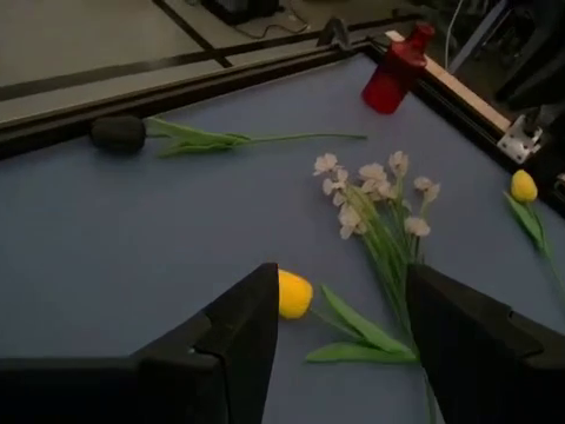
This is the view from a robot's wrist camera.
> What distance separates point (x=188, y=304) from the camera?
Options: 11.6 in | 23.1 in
11.6 in
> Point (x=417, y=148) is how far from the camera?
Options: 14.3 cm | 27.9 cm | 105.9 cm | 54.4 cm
54.4 cm
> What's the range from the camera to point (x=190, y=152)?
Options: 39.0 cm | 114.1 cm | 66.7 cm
39.0 cm
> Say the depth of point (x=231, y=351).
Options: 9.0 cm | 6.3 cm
6.3 cm
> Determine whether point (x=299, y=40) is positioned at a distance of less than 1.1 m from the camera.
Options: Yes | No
No
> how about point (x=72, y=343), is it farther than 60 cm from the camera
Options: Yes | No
No
